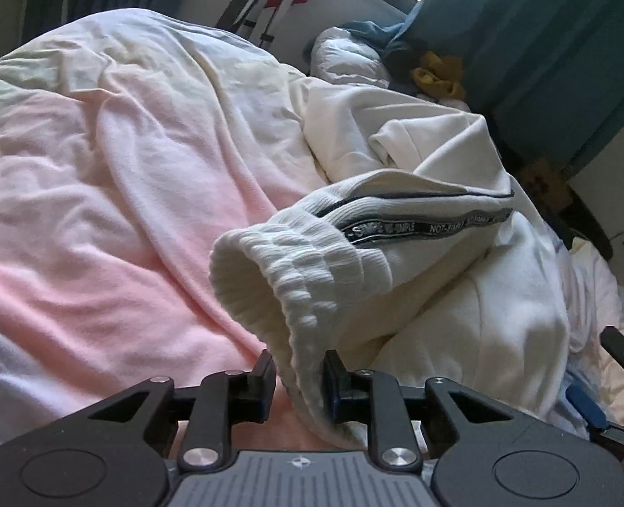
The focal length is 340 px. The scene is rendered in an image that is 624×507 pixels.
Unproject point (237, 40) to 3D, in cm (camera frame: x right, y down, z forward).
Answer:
(-11.4, -34.3, 45.8)

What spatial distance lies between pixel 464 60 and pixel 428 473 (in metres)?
1.744

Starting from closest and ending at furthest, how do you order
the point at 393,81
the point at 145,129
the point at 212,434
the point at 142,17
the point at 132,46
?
the point at 212,434 < the point at 145,129 < the point at 132,46 < the point at 142,17 < the point at 393,81

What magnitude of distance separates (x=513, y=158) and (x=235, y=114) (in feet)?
6.005

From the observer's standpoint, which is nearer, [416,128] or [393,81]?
[416,128]

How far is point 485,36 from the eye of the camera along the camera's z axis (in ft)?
3.985

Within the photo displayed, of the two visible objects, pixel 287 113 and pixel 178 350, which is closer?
pixel 178 350

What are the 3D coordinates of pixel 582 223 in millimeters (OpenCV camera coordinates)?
(1457, -195, 1407)

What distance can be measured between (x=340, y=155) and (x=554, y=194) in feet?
5.463

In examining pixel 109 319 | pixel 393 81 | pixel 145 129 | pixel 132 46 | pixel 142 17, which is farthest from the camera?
pixel 393 81

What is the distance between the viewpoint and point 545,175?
145.4cm

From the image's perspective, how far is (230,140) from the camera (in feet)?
1.017

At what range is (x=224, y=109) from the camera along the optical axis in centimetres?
34.3

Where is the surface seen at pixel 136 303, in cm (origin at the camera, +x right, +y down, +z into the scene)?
(-9.9, 2.7, 17.3)

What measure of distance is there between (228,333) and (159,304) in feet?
0.151

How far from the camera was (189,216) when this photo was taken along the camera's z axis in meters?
0.237

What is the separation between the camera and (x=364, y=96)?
1.288 ft

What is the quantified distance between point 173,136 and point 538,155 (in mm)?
2039

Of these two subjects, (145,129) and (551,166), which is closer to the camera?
(145,129)

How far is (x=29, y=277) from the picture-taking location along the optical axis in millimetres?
147

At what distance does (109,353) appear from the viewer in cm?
14.7

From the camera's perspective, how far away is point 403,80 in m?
1.106

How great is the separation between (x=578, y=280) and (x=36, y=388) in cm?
95.2
